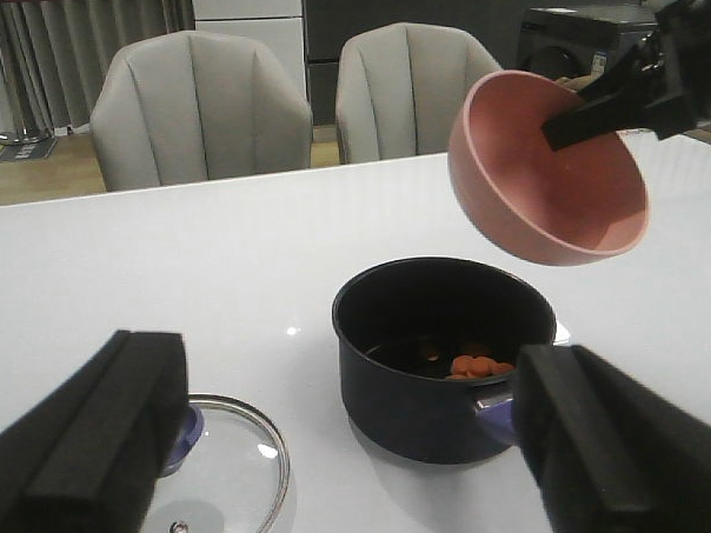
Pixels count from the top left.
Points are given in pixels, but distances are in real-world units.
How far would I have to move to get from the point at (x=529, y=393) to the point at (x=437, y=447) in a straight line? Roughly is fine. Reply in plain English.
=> Looks like 335 mm.
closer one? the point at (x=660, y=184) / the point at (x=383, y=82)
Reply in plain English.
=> Closer: the point at (x=660, y=184)
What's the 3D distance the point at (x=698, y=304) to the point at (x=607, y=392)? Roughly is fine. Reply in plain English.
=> I get 594 mm.
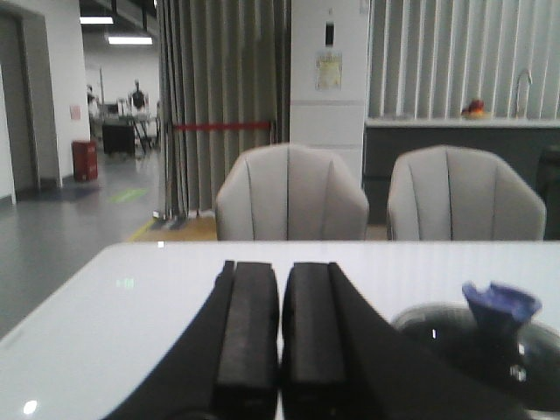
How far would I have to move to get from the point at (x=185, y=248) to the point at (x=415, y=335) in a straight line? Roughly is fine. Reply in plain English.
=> Looks like 570 mm.
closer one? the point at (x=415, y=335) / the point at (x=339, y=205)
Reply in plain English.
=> Closer: the point at (x=415, y=335)
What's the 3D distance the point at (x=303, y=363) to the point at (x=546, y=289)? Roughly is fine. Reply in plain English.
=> I get 771 mm.
